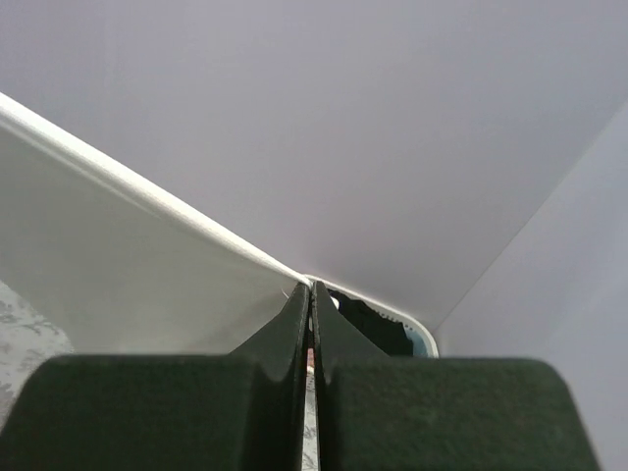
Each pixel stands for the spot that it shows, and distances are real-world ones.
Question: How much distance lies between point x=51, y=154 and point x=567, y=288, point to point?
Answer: 60 centimetres.

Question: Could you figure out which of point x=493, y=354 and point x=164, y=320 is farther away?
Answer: Point x=493, y=354.

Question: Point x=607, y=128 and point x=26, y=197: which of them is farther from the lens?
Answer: Point x=607, y=128.

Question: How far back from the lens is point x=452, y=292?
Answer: 80 centimetres.

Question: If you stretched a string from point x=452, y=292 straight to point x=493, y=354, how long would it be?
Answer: 19 centimetres.

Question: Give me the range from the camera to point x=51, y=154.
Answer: 17 centimetres.

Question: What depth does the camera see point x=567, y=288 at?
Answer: 52 centimetres.

